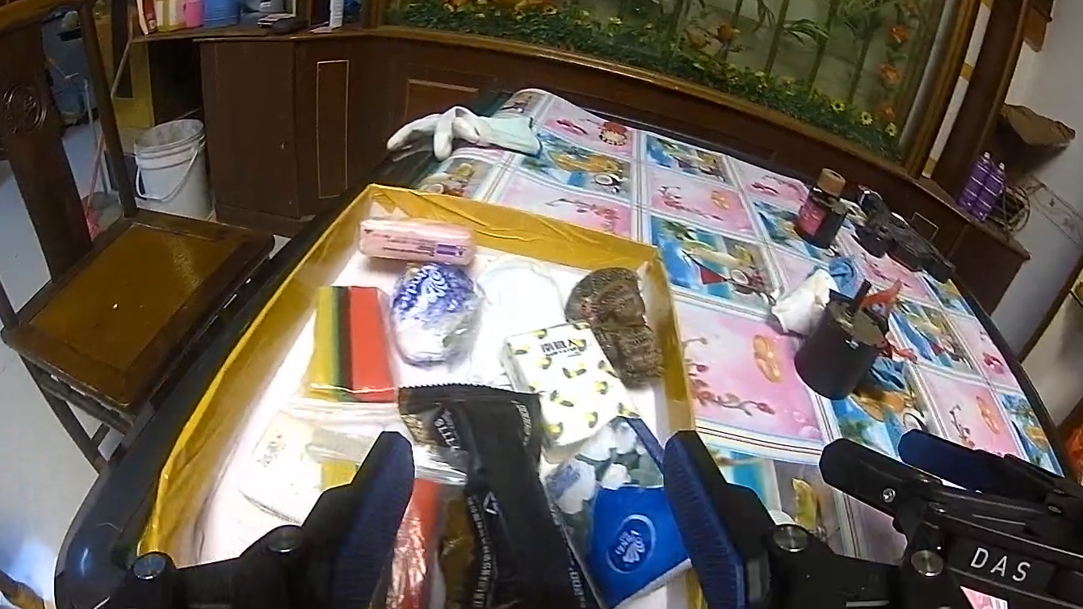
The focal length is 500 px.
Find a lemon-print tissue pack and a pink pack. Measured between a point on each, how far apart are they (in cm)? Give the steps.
Lemon-print tissue pack: at (562, 379), depth ≈ 25.8 cm
Pink pack: at (417, 243), depth ≈ 31.6 cm
Offset in the image plane ≈ 12.1 cm
Depth offset = 31.6 - 25.8 = 5.8 cm
Distance = sqrt(offset in the image plane^2 + depth offset^2) = sqrt(12.1^2 + 5.8^2) = 13.4 cm
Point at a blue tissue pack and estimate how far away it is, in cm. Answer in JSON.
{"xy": [627, 532], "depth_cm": 18.4}
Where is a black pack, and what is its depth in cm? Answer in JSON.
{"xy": [514, 508], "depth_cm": 18.4}
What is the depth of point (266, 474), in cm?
18.7
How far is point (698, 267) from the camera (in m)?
0.442
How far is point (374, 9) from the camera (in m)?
1.258
